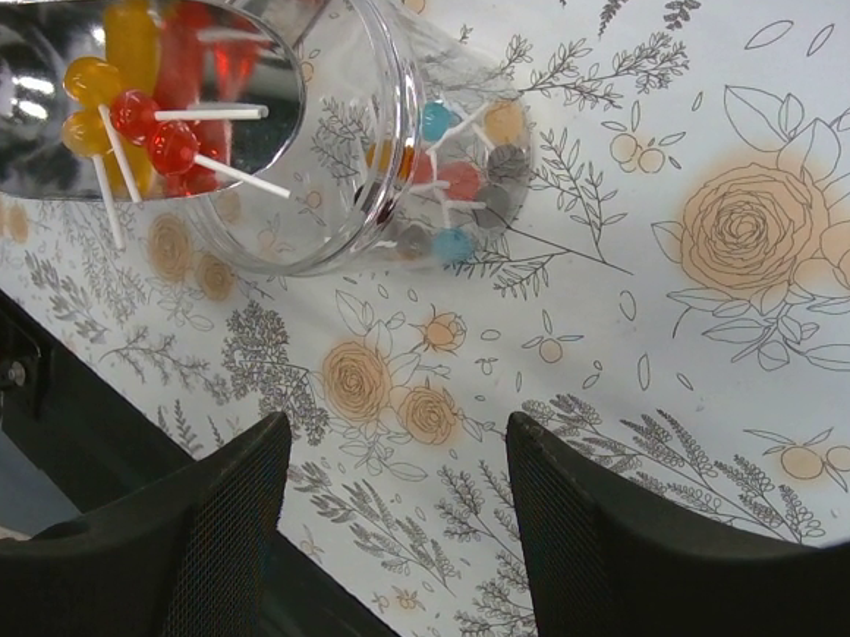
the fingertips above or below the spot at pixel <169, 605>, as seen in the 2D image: Above.
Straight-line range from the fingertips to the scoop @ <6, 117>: 130 millimeters.
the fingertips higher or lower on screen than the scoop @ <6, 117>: Lower.
